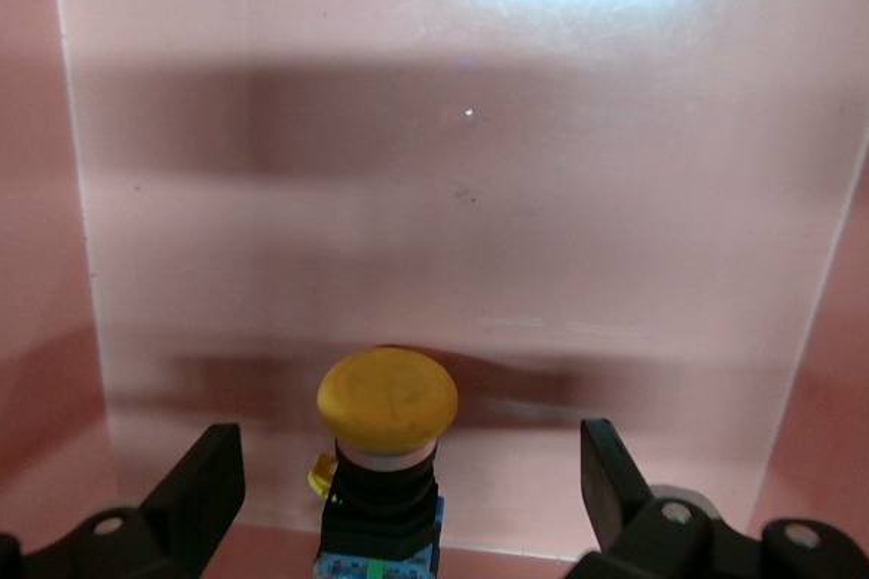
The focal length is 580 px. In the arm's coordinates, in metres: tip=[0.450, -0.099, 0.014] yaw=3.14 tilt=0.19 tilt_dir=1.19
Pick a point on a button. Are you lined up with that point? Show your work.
Button: pixel (385, 455)
Spot straight below the gripper: (412, 434)
Offset right in the image ≈ -0.006 m
Offset up in the image ≈ 0.001 m
Image right, in the arm's axes = (cos(yaw), sin(yaw)) = (cos(3.14), sin(3.14)) = (-1.000, 0.002)
Image up, in the arm's axes = (-sin(yaw), cos(yaw)) = (-0.002, -1.000)
Move = offset right × image right + offset up × image up = -0.006 × (-1.000, 0.002) + 0.001 × (-0.002, -1.000) = (0.006, -0.001) m
New position = tip + move = (0.450, -0.099) + (0.006, -0.001) = (0.456, -0.100) m
Length of the move = √(0.006² + (-0.001)²) = 0.006 m
Lined up (within 0.02 m)? 0.006 < 0.02, so yes
